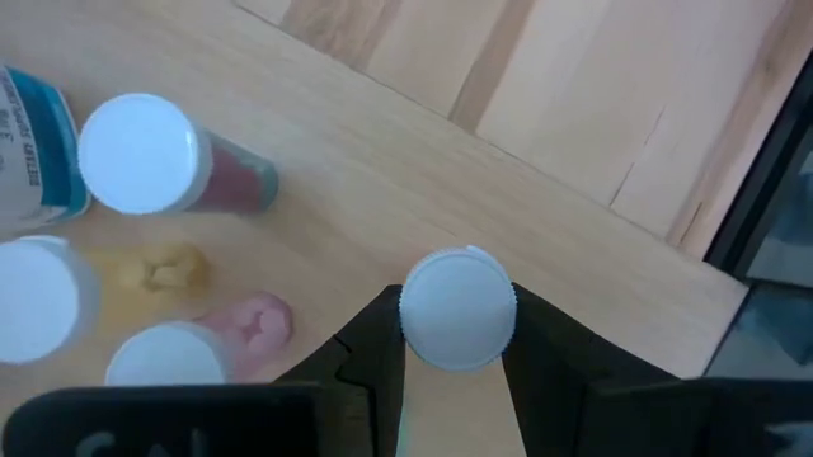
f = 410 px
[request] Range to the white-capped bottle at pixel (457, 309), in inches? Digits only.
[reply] 3.5
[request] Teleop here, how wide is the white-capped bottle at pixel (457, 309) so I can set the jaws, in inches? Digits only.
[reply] 1.0
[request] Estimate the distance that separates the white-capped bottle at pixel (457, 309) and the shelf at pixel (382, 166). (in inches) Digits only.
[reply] 2.9
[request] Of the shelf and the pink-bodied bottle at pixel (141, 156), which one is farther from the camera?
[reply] shelf
